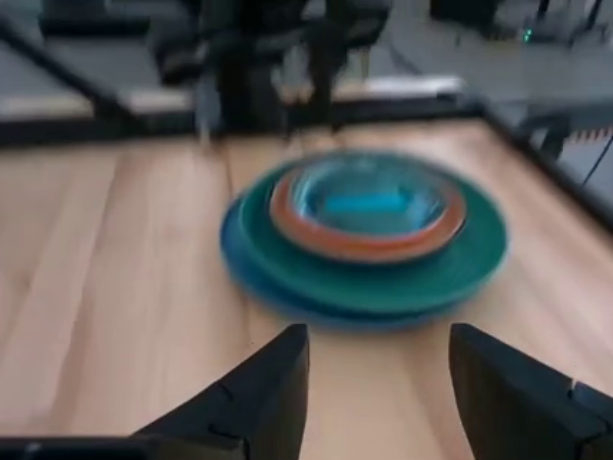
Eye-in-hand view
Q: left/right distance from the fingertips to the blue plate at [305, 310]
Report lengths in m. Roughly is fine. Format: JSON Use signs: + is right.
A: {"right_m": -0.04}
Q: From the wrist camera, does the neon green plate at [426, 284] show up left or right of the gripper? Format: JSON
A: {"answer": "right"}
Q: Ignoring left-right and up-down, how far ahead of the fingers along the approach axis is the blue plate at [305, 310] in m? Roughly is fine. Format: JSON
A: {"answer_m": 0.23}
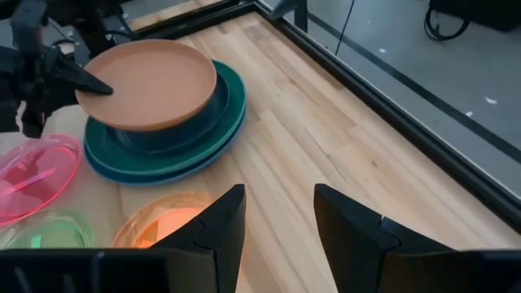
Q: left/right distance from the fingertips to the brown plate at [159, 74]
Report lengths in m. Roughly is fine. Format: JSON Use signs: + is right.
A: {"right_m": -0.17}
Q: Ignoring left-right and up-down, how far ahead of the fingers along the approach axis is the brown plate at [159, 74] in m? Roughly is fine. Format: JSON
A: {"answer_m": 0.33}
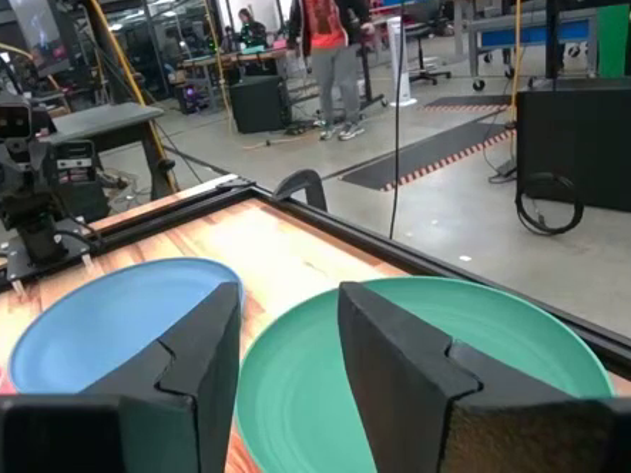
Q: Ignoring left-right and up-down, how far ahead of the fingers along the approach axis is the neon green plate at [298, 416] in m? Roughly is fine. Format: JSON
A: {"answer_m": 0.19}
